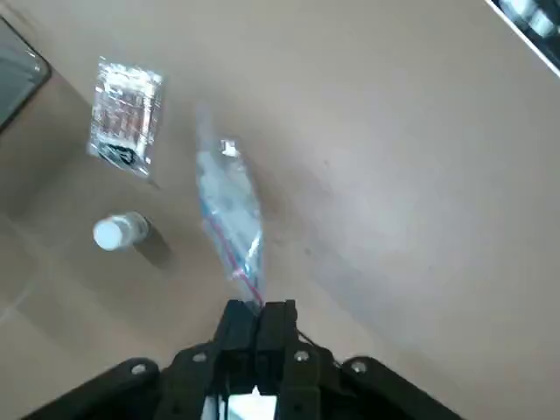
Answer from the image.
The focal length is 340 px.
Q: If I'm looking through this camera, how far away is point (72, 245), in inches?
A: Approximately 15.7in
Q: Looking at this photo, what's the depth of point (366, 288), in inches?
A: Approximately 15.3in
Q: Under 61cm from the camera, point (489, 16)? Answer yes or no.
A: Yes
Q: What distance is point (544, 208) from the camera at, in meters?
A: Approximately 0.368m
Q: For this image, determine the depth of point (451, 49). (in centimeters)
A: Approximately 35.4cm
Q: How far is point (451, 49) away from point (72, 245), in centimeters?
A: Approximately 47.9cm
